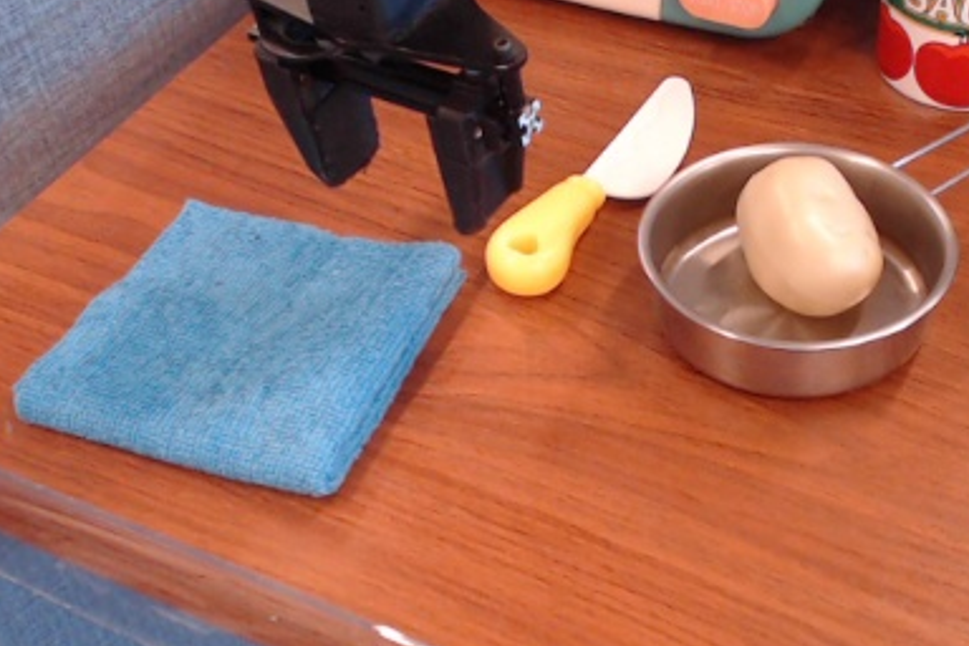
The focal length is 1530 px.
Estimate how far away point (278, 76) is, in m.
0.453
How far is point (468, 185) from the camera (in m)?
0.438
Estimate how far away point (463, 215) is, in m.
0.452
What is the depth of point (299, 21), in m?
0.436
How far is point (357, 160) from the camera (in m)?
0.490
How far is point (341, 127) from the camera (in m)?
0.479
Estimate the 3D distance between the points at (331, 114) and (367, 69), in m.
0.034
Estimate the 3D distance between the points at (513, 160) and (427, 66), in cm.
3.8
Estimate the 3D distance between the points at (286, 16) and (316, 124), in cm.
3.9
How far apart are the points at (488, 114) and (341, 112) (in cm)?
7.2
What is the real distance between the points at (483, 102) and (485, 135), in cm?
1.0
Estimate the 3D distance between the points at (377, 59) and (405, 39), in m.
0.029
